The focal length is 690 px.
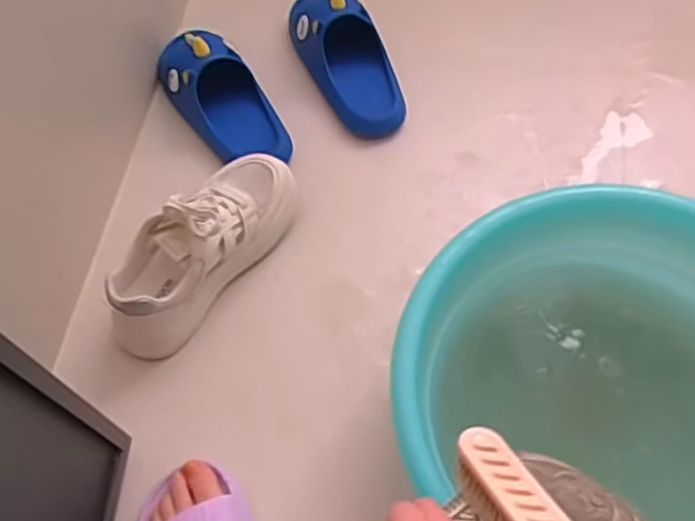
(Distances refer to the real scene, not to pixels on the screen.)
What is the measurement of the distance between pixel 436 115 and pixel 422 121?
0.021 metres

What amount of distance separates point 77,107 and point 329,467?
1.759 ft

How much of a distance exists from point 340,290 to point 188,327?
0.169 m

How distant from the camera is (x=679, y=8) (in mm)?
1052

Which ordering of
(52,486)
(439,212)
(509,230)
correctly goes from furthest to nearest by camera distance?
(439,212) > (509,230) > (52,486)

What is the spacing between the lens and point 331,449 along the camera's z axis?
670 mm

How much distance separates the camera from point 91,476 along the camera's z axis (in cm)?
59.5

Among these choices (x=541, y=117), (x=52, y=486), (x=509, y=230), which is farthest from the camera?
(x=541, y=117)

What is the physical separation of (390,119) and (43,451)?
54.3 centimetres

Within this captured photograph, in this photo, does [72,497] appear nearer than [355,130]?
Yes

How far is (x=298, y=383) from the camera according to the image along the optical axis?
0.715 meters

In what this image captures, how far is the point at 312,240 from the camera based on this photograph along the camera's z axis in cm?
78.4

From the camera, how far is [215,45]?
86.2cm

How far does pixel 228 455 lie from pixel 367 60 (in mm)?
500

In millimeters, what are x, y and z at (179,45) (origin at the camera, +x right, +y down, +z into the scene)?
(-209, -267, 858)

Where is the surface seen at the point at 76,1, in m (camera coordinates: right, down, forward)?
(-0.335, -0.321, 0.850)

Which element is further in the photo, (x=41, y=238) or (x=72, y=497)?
(x=41, y=238)

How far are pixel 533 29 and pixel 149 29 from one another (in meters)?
0.570

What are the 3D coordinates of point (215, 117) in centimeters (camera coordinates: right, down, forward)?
(-15.9, -17.2, 83.1)

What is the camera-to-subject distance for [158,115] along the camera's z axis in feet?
2.888

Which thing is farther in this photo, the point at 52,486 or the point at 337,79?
the point at 337,79

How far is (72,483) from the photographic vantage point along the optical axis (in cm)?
57.7

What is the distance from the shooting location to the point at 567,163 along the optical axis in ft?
2.698
